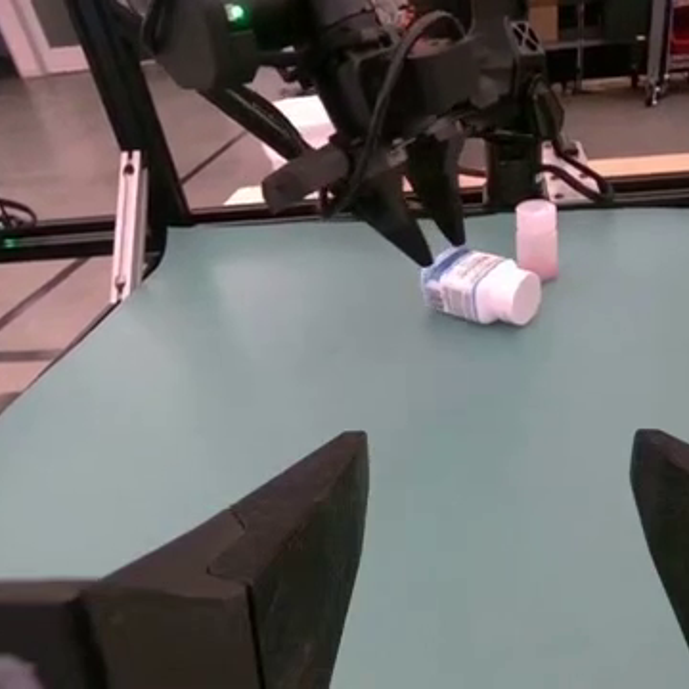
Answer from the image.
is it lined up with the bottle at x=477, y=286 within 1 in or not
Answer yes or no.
No.
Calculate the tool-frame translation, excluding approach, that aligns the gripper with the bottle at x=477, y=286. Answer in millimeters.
right: 17, down: 63
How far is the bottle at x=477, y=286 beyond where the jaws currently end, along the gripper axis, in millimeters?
350
